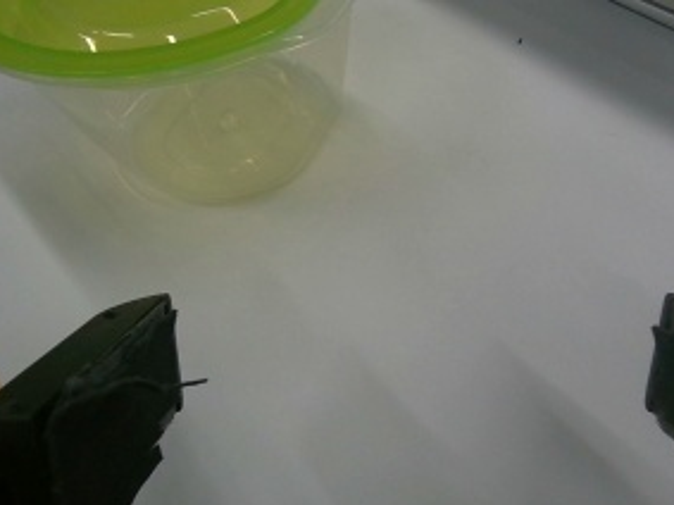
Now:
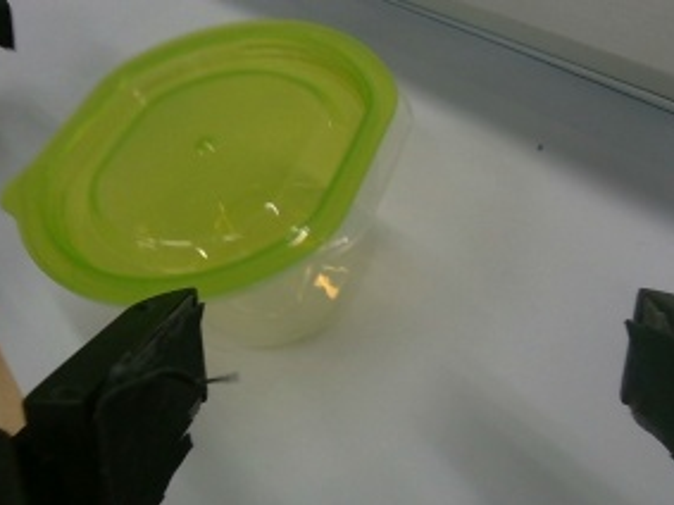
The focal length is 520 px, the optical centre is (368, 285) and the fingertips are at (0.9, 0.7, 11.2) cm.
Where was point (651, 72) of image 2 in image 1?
out of view
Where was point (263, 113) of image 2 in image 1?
out of view
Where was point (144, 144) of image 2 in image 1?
out of view
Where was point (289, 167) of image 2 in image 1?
out of view
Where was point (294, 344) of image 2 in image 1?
[238, 201]
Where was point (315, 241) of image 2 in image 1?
[265, 33]
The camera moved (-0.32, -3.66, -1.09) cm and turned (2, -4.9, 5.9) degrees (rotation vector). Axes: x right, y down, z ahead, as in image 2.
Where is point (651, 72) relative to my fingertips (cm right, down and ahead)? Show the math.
In image 1: out of view, so can't triangulate
Estimated depth ≈ 18.8 cm
Right of the camera = (x − centre x) × depth ÷ focal length = (651 − 368) × 18.8 ÷ 520 = 10.2 cm
Down from the camera = (y − centre y) × depth ÷ focal length = (72 − 285) × 18.8 ÷ 520 = -7.7 cm
From the fingertips = (right, down, depth) − fingertips = (10.2, -7.7, 18.8) − (0.9, 0.7, 11.2) = (9.3, -8.4, 7.6) cm
If I closed now, would that point be between the fingertips? no
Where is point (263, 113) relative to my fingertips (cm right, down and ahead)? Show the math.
In image 1: out of view, so can't triangulate
Estimated depth ≈ 15.0 cm
Right of the camera = (x − centre x) × depth ÷ focal length = (263 − 368) × 15.0 ÷ 520 = -3.0 cm
Down from the camera = (y − centre y) × depth ÷ focal length = (113 − 285) × 15.0 ÷ 520 = -5.0 cm
From the fingertips = (right, down, depth) − fingertips = (-3.0, -5.0, 15.0) − (0.9, 0.7, 11.2) = (-3.9, -5.7, 3.8) cm
If I closed now, would that point be between the fingertips? no
